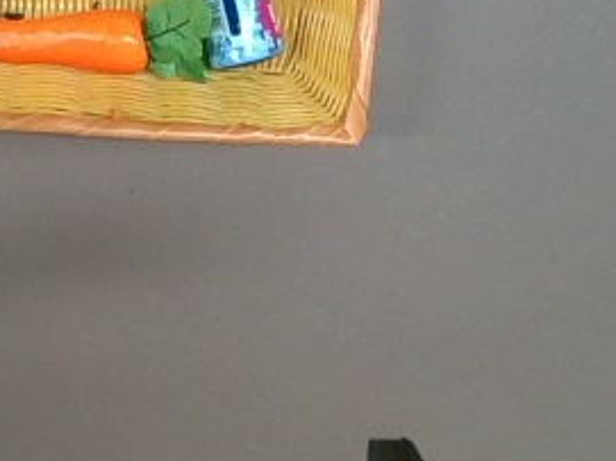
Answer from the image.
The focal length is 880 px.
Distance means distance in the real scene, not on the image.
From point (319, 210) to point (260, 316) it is 0.087 metres.
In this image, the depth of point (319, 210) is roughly 0.620 metres.
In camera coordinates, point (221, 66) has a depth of 0.549 metres.
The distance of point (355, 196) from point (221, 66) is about 0.137 metres.
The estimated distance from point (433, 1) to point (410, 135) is 0.091 metres.
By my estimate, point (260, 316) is 0.635 metres from the camera.
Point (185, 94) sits 0.553 metres from the camera.
